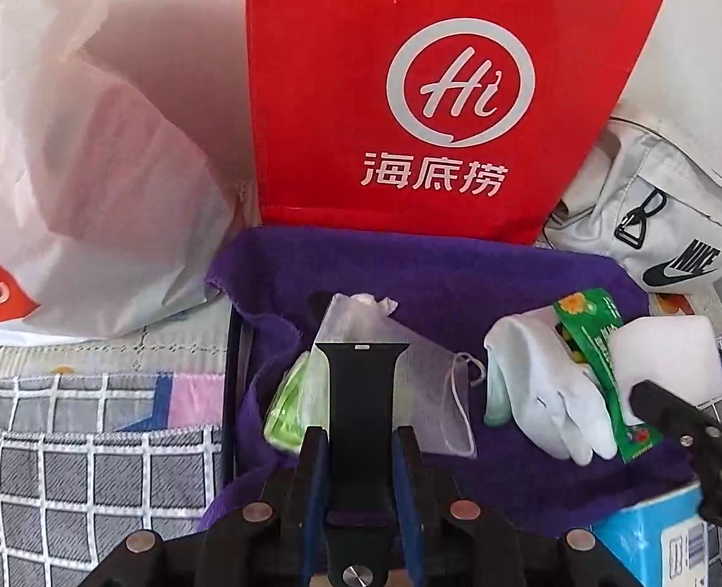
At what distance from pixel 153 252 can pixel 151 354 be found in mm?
78

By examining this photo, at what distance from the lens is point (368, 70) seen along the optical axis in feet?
0.58

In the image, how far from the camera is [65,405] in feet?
0.65

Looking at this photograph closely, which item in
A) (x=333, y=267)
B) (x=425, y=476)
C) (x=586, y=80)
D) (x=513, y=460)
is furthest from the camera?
(x=333, y=267)

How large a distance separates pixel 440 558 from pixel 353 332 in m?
0.16

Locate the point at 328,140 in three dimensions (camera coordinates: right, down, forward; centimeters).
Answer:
(-1.8, -9.1, 21.3)

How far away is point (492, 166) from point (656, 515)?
0.826 ft

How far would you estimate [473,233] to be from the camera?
0.29 metres

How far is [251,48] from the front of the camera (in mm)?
159

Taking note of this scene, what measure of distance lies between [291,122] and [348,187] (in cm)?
6.1

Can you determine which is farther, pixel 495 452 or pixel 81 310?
pixel 495 452

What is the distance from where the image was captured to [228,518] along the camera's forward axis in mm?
69

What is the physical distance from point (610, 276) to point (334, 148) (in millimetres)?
265

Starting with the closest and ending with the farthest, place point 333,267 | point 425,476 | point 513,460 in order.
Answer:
point 425,476
point 513,460
point 333,267

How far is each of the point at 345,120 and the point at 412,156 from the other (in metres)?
0.05

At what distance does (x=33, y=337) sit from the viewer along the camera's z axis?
8.39 inches

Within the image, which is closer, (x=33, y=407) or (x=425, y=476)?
(x=425, y=476)

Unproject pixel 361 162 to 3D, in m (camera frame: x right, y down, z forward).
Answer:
(0.001, -0.081, 0.228)

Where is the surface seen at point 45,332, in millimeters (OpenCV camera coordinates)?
(-201, 17, 183)

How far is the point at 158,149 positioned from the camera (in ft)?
0.57

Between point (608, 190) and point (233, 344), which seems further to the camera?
point (608, 190)

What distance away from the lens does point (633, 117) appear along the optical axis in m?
0.23

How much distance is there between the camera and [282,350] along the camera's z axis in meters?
0.22
